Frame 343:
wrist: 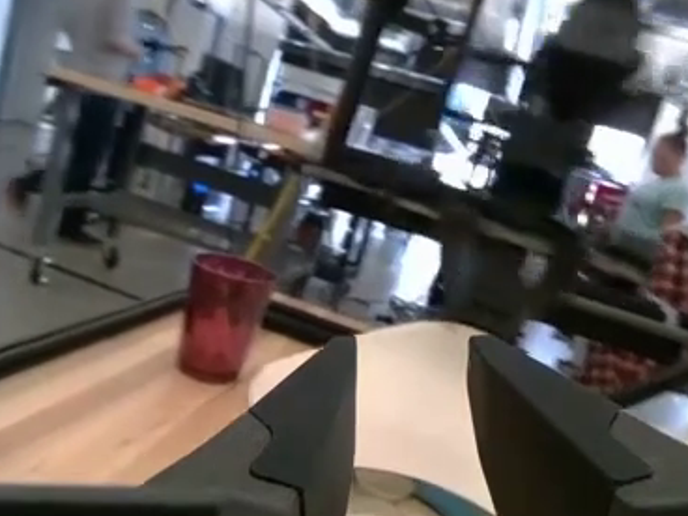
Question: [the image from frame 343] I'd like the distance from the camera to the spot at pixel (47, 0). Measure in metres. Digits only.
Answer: 4.96

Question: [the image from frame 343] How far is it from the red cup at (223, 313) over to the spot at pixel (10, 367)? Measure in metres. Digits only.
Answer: 0.19

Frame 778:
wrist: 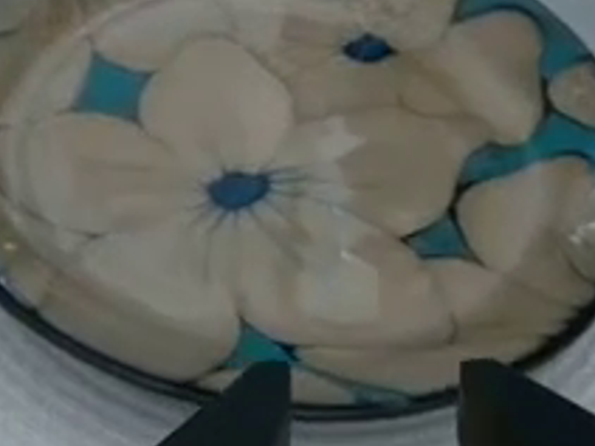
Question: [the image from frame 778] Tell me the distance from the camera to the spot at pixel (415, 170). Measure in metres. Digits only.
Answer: 0.28

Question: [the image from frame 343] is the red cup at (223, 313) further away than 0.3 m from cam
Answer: Yes.

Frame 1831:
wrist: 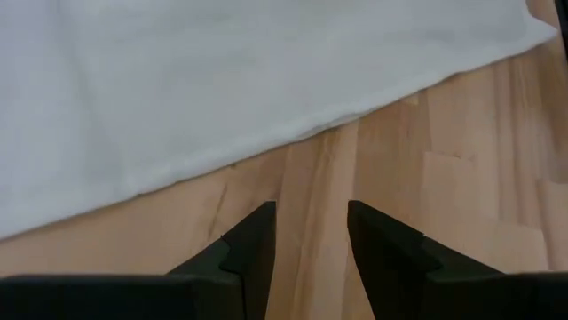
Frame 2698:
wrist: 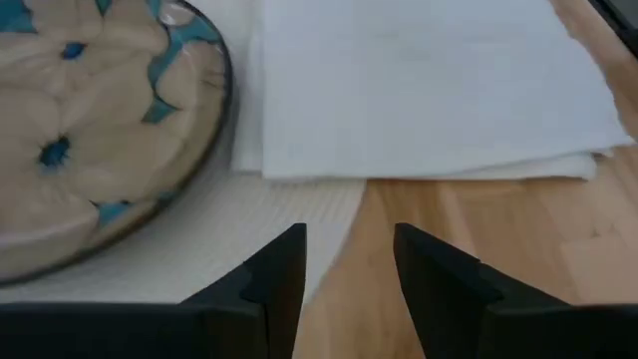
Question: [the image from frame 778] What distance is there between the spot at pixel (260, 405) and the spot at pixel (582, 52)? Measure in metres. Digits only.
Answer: 0.24

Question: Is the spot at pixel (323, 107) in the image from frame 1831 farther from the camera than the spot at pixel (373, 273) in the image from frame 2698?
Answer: Yes.

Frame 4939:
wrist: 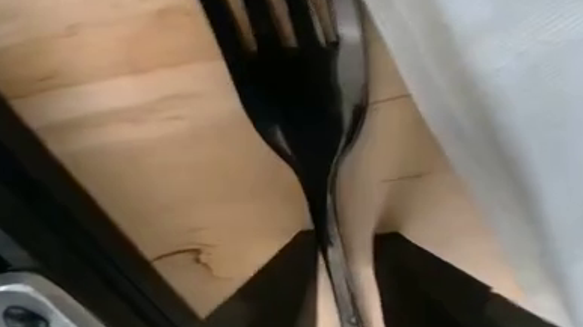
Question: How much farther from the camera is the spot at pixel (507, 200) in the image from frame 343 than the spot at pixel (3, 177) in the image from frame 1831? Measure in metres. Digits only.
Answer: 0.25

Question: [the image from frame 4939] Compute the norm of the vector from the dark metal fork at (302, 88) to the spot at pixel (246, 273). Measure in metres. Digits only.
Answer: 0.05

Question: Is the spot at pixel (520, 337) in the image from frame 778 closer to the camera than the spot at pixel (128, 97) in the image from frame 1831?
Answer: No.

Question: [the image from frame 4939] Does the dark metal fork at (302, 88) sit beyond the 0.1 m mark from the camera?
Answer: No.

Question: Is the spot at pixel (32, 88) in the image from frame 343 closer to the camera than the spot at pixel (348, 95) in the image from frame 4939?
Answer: No.

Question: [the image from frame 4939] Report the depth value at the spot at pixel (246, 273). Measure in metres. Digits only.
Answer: 0.11

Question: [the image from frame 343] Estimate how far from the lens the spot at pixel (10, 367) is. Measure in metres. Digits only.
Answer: 0.52

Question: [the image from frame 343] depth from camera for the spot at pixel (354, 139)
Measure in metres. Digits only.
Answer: 1.14

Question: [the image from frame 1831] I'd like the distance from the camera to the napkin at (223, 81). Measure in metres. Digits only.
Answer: 0.19

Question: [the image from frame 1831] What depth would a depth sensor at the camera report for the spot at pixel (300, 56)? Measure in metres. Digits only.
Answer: 0.21

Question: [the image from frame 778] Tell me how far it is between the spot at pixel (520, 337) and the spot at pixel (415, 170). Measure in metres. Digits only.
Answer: 0.06

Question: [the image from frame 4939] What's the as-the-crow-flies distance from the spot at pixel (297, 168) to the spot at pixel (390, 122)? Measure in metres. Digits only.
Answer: 0.02

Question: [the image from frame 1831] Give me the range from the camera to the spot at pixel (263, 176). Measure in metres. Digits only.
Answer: 0.17

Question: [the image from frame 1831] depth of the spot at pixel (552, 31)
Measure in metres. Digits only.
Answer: 0.26

